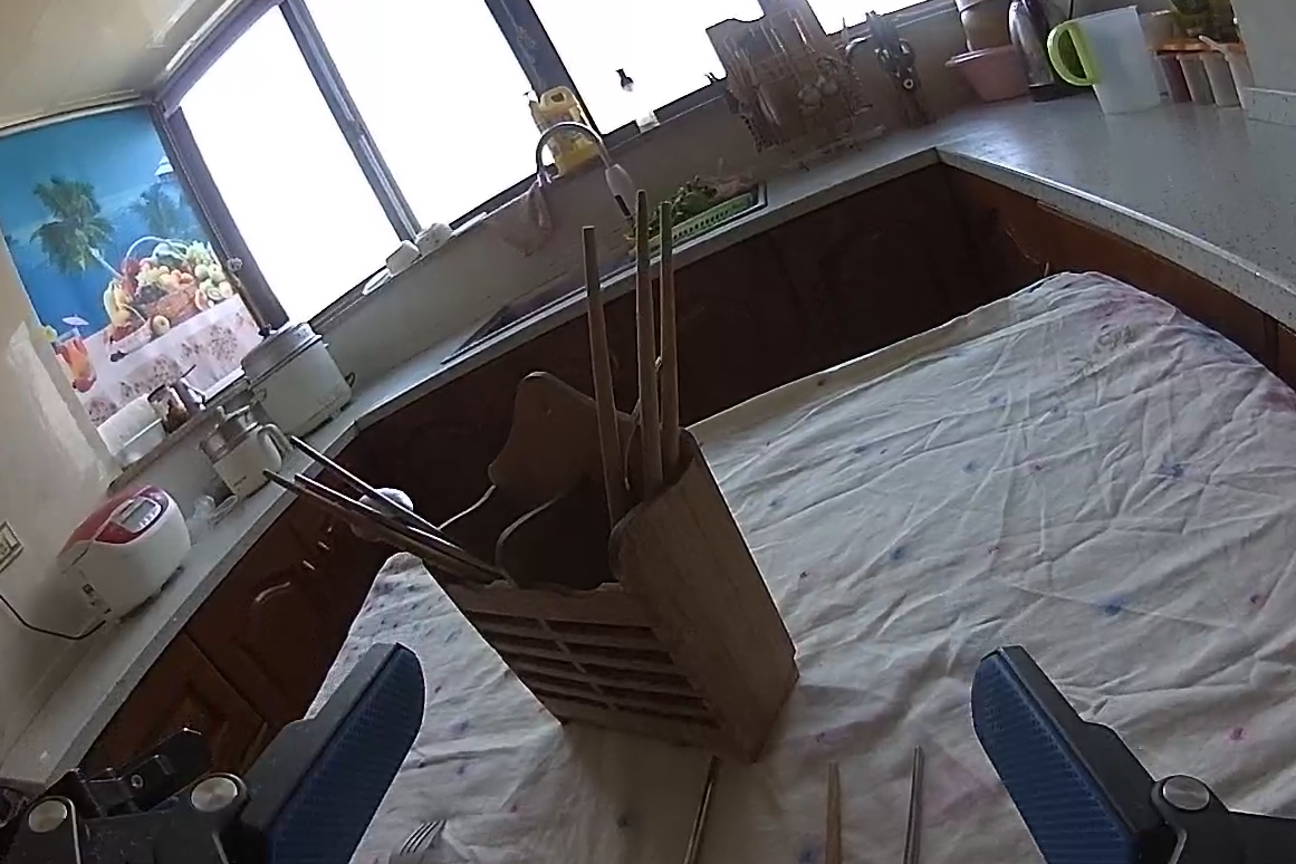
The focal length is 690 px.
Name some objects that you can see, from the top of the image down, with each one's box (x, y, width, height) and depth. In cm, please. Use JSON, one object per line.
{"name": "pink bowl", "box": [947, 45, 81, 57], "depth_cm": 125.7}
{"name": "yellow bottle", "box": [529, 86, 70, 90], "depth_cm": 168.7}
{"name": "white rice cooker", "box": [242, 321, 110, 114], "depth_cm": 171.5}
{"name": "wooden spatula", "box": [488, 372, 110, 139], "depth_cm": 33.2}
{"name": "wooden utensil holder", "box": [432, 433, 365, 327], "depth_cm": 27.3}
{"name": "chopstick", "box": [266, 471, 237, 111], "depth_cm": 33.0}
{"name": "white rice cooker", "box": [58, 484, 133, 136], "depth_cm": 98.5}

